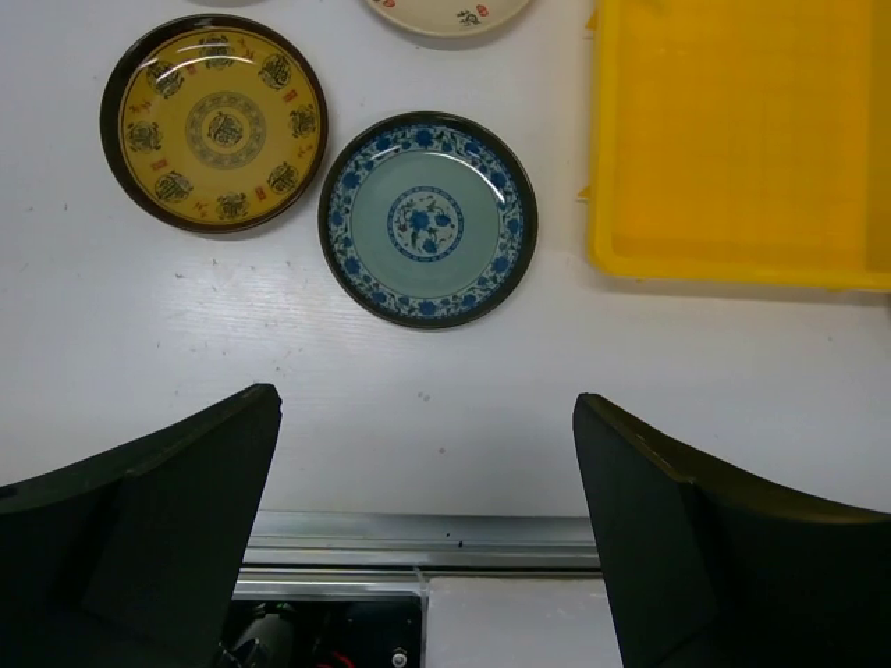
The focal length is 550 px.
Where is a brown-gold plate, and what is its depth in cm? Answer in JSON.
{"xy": [215, 112], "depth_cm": 38.0}
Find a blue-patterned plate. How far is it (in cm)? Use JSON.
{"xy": [428, 215], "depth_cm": 38.9}
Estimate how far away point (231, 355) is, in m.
0.38
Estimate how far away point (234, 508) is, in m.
0.12
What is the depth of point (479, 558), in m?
0.39
